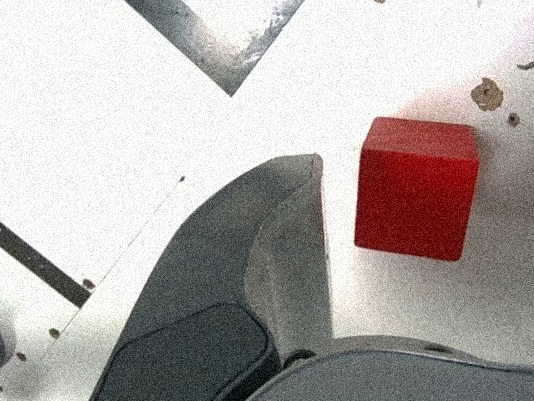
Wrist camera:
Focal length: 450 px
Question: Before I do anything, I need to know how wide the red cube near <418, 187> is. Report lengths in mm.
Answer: 39 millimeters

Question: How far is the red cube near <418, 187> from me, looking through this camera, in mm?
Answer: 155 millimeters

